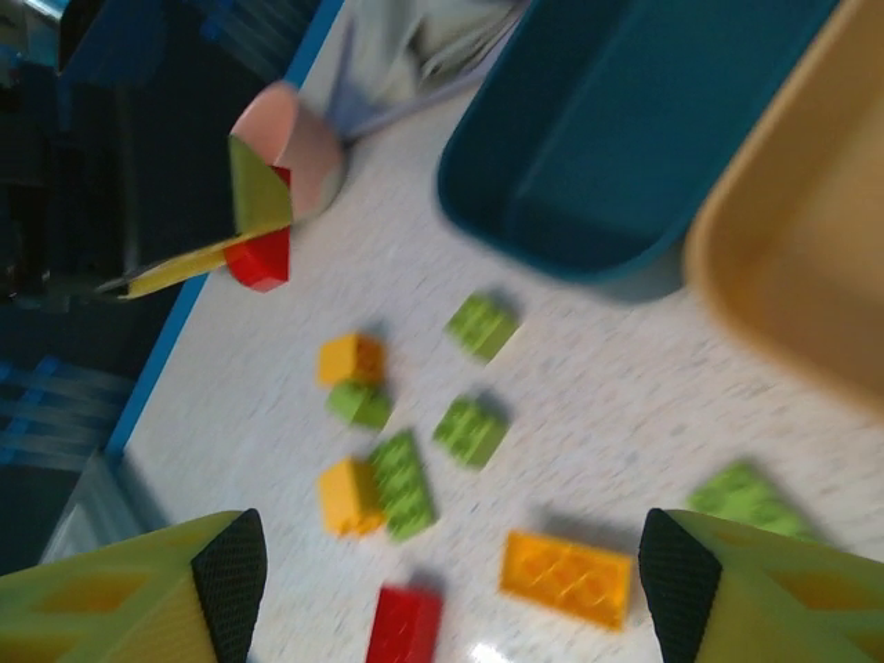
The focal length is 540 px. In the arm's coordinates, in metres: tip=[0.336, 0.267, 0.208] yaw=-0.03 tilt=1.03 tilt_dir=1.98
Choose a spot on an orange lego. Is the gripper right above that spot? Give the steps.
Orange lego: at (567, 572)
Spot straight below the gripper: (709, 563)
Offset right in the picture ~ -0.060 m
Offset up in the picture ~ -0.003 m
Picture right, in the arm's axes = (cos(yaw), sin(yaw)) = (cos(-0.03), sin(-0.03)) = (1.000, -0.030)
Picture up, in the arm's axes = (-sin(yaw), cos(yaw)) = (0.030, 1.000)
Move = offset right * picture right + offset up * picture up = -0.060 * (1.000, -0.030) + (-0.003) * (0.030, 1.000) = (-0.060, -0.001) m
Goal = tip + move = (0.336, 0.267) + (-0.060, -0.001) = (0.276, 0.266) m
Distance to move = sqrt((-0.060)**2 + (-0.001)**2) = 0.060 m
Lined up (within 0.02 m)? 0.060 >= 0.02, so no
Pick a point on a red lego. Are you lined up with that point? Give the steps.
Red lego: at (404, 626)
Spot straight below the gripper: (709, 563)
Offset right in the picture ~ -0.158 m
Offset up in the picture ~ -0.029 m
Picture right, in the arm's axes = (cos(yaw), sin(yaw)) = (cos(-0.03), sin(-0.03)) = (1.000, -0.030)
Picture up, in the arm's axes = (-sin(yaw), cos(yaw)) = (0.030, 1.000)
Move = offset right * picture right + offset up * picture up = -0.158 * (1.000, -0.030) + (-0.029) * (0.030, 1.000) = (-0.159, -0.024) m
Goal = tip + move = (0.336, 0.267) + (-0.159, -0.024) = (0.177, 0.243) m
Distance to move = sqrt((-0.159)**2 + (-0.024)**2) = 0.161 m
Lined up (within 0.02 m)? 0.161 >= 0.02, so no
